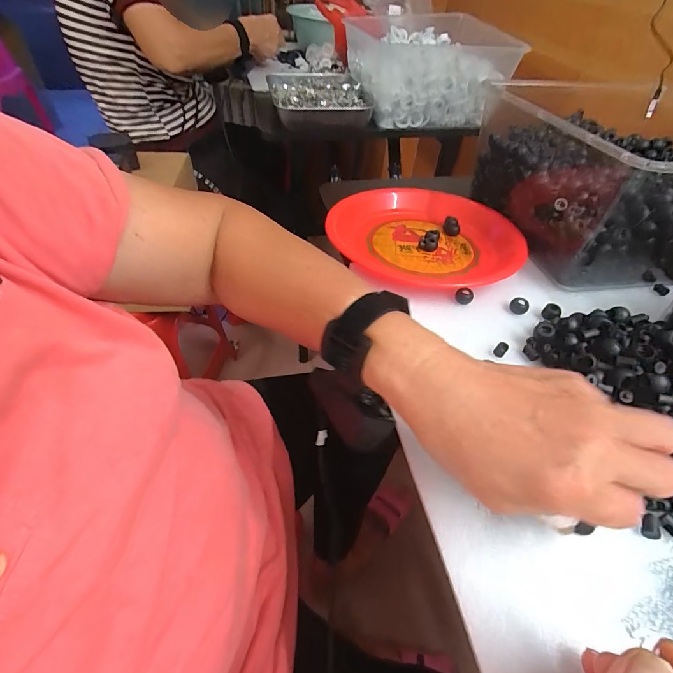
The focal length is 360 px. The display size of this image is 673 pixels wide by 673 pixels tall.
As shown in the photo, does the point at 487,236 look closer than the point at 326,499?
Yes

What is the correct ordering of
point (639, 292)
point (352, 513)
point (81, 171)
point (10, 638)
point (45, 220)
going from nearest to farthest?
point (10, 638) < point (45, 220) < point (81, 171) < point (639, 292) < point (352, 513)

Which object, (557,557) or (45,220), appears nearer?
(45,220)

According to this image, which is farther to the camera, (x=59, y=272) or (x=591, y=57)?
(x=591, y=57)

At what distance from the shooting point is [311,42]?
1.051 metres

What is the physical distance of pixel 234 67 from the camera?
82.4 centimetres

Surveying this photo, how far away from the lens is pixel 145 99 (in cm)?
83.9

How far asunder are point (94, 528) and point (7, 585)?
0.034 meters

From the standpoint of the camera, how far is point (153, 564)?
213 millimetres

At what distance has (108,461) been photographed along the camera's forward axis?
0.197 meters

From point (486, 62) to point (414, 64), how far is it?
0.137 m

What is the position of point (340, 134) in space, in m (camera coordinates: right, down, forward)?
(0.007, -0.422, 0.761)

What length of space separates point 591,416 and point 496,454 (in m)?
0.051

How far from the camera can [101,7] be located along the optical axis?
69.2 centimetres

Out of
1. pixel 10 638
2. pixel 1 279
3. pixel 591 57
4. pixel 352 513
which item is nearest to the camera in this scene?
pixel 10 638

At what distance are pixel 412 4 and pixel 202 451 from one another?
108.2 cm

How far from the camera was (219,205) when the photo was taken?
0.972ft

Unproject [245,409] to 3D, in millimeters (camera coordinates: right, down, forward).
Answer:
(-118, 94, 469)

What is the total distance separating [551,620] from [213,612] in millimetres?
207

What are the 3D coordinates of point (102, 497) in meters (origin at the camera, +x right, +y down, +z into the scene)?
(-0.121, 0.083, 0.189)

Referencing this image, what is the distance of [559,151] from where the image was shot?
1.517ft

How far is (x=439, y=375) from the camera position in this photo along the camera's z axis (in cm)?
19.9

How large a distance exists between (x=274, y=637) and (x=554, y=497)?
31.3cm
